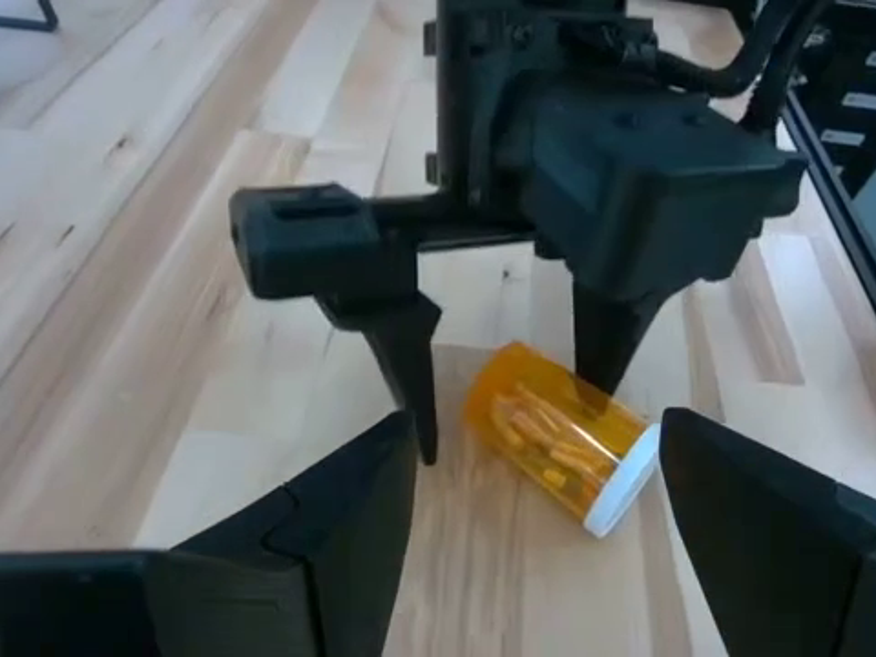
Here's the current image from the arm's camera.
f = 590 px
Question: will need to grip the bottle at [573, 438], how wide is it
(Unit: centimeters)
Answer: 4.2cm

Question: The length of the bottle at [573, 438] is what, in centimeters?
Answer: 7.2cm

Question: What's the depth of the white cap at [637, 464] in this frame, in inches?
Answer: 8.0in

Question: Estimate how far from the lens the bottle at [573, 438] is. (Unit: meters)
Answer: 0.214m

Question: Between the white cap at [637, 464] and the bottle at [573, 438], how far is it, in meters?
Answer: 0.024m

